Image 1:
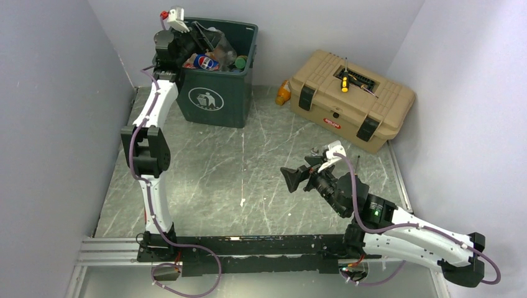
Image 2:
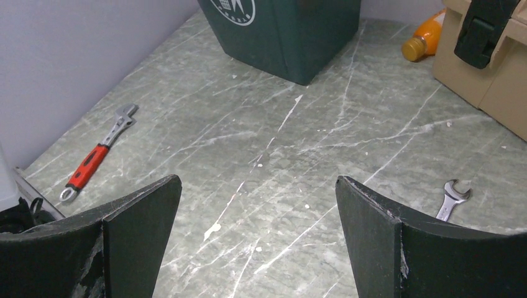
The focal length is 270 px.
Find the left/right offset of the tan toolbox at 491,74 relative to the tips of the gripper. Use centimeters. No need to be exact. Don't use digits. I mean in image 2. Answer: right thirty-two centimetres
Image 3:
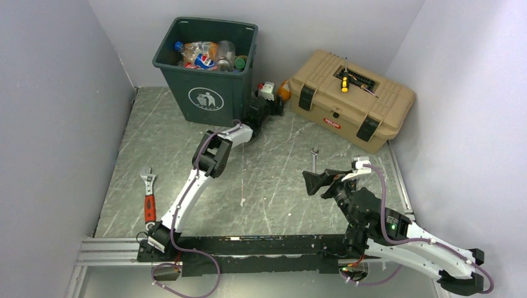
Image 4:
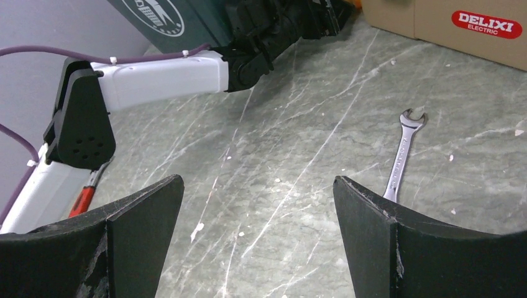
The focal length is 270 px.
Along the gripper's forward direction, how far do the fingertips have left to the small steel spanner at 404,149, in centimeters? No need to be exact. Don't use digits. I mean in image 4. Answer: fourteen centimetres
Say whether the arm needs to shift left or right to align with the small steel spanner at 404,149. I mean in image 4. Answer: right
